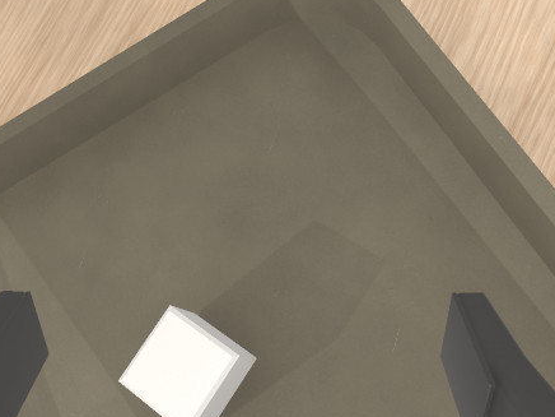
> From the camera, how far is the tray near (284,241) in cm? Just the number.
21.4
> Work out which of the block near (187,371) and pixel (540,19) is closer to the camera.
block near (187,371)
> Which is nearer in depth, pixel (378,394) or pixel (91,175)?
pixel (378,394)
> Taking 10 centimetres as the threshold, is pixel (365,292) beyond it from the camera?
Yes
> Tell me the distance between the block near (187,371) and pixel (91,175). Answer in cm. Just the number.
10.6
> From where this photo was taken, how far away is pixel (87,348) in cm? Just the number.
21.5
> How far is pixel (144,63) from me, looking through this camera in cm? Just the number.
22.1
> Estimate the camera's range to pixel (178,158). Answer in cm. Just the number.
23.3
